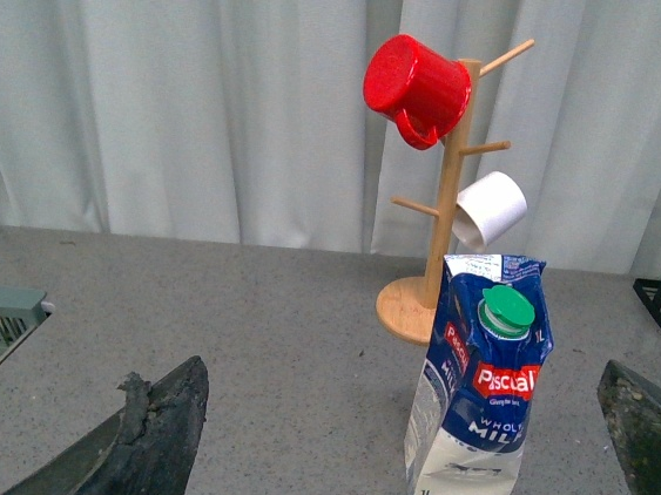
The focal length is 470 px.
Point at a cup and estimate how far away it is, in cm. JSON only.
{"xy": [491, 205], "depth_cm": 50.6}
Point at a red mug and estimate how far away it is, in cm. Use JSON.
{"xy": [420, 88], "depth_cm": 38.8}
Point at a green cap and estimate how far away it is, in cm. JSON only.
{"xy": [506, 311], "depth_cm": 27.1}
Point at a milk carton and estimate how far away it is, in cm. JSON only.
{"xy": [491, 340], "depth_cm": 27.2}
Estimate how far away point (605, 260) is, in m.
0.70
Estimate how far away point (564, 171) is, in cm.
63.2
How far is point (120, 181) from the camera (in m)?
0.68
